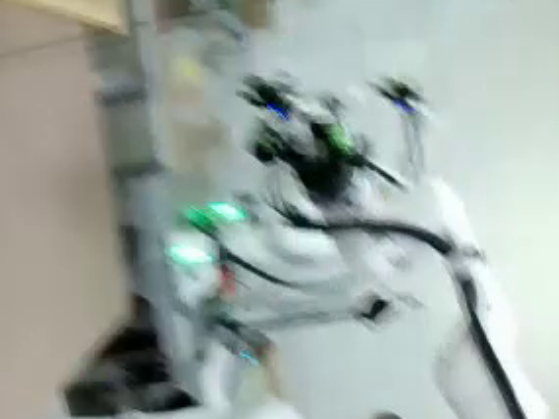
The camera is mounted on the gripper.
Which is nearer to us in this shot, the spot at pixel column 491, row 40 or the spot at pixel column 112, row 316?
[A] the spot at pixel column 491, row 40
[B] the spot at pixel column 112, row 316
B
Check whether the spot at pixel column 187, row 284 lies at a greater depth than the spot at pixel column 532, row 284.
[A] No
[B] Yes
A
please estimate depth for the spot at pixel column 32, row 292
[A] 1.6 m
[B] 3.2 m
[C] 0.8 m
C
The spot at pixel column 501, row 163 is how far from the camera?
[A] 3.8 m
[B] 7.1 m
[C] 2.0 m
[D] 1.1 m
A
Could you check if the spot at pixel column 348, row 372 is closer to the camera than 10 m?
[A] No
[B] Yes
B
